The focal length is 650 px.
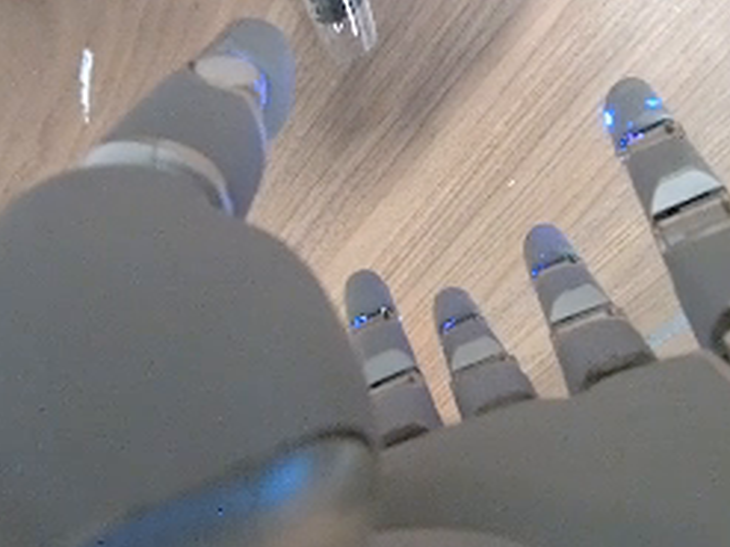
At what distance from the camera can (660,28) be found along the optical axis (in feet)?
0.836

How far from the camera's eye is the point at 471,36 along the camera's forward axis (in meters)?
0.239

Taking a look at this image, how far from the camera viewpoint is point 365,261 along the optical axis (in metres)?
0.326

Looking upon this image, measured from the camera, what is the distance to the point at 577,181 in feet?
1.032

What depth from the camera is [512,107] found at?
270 millimetres

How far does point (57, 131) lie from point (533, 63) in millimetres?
180

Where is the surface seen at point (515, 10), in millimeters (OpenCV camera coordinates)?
(55, -88, 234)

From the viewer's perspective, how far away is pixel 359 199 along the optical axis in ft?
0.956

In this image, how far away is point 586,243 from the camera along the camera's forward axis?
0.356 meters

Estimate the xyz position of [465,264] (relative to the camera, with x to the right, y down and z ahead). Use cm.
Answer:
(5.4, -0.5, 34.7)

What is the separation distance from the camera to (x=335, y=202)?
28.9 centimetres

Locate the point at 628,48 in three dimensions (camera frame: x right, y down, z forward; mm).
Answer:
(106, -83, 258)

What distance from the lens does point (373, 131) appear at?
26.4cm
